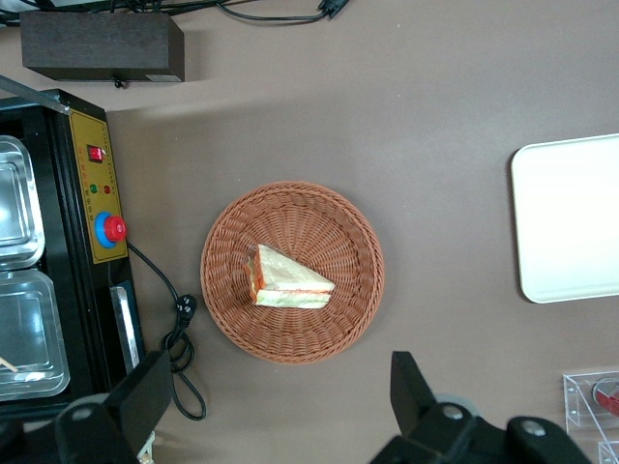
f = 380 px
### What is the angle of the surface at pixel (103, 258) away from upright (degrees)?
0 degrees

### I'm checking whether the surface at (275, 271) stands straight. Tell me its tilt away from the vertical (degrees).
21 degrees

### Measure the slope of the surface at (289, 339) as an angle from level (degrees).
42 degrees

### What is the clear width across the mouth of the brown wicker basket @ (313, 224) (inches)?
10.8 in

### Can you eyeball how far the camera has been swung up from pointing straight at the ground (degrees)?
5 degrees

